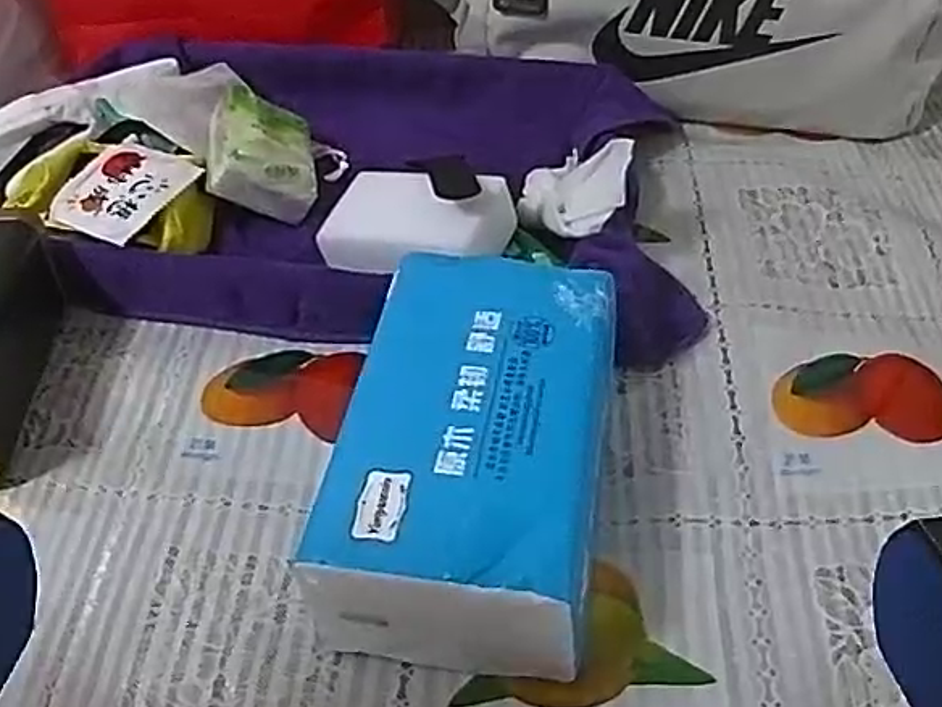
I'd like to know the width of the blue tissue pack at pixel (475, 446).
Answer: Looks like 3.5 inches.
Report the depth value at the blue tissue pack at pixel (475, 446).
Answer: Maybe 12.7 inches.
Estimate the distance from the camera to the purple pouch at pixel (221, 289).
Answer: I'd say 17.6 inches.
